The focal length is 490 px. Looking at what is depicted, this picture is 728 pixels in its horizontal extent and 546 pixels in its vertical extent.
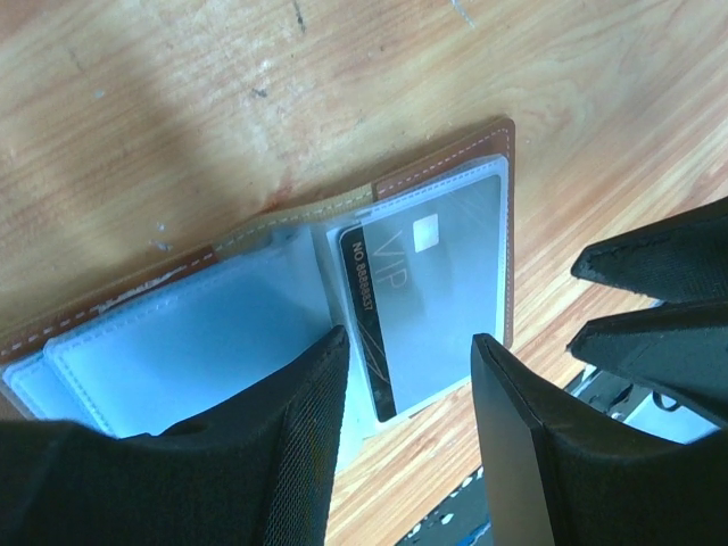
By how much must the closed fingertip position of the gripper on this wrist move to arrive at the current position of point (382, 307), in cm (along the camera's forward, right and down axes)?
(0.1, -0.8, -1.0)

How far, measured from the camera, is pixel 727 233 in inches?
4.84

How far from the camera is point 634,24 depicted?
166 mm

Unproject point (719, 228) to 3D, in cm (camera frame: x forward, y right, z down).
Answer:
(12.3, 9.6, -1.2)

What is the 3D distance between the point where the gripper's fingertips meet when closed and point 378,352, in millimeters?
15

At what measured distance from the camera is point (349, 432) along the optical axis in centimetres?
17.6

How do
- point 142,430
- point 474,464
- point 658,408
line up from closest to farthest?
point 142,430 → point 474,464 → point 658,408

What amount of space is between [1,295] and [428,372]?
0.125 metres

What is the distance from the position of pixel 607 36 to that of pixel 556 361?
0.163 metres

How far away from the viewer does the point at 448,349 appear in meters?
0.178

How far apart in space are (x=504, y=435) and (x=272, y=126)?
0.085m

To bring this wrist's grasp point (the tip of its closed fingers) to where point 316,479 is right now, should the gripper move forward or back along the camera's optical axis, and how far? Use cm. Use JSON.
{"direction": "back", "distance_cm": 4.7}

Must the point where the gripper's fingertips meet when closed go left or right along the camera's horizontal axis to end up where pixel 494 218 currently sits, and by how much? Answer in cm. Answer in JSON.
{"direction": "right", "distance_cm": 2.9}

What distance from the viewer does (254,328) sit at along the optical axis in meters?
0.130

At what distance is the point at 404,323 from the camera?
0.521 feet

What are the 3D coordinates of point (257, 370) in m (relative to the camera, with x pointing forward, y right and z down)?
(0.136, -0.029, 0.026)

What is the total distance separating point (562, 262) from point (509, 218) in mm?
54

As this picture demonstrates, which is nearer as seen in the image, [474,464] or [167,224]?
[167,224]

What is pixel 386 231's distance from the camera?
13.6 cm

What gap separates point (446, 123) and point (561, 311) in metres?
0.133

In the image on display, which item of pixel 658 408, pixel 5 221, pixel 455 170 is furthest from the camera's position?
pixel 658 408

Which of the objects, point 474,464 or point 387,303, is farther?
point 474,464

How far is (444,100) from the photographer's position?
139 mm

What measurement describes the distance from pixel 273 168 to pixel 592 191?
0.142 meters

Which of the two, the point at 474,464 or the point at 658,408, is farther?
the point at 658,408

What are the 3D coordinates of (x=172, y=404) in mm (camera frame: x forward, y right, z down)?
(127, -47, 33)

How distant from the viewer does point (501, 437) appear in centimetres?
9.6
